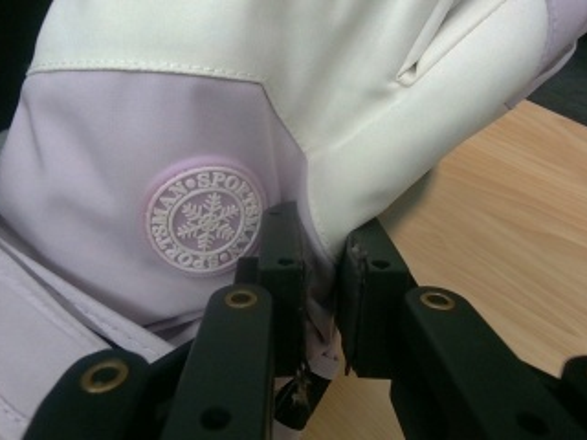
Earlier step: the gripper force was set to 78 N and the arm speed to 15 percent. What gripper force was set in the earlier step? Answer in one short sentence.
The gripper force was set to 78 N.
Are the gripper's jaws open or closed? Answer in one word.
Closed
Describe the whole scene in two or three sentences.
A black gripper reaches in from the bottom of the picture, with its jaws around part of a white and pale purple padded glove. The glove has a round badge with a snowflake on it. A light wood-grain surface shows on the right.
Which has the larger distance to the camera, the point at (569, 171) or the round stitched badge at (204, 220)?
The point at (569, 171), by depth.
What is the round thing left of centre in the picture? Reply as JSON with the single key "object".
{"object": "round badge with a snowflake"}
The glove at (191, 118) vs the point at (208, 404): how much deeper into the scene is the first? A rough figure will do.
The glove at (191, 118) is farther by 3 cm.
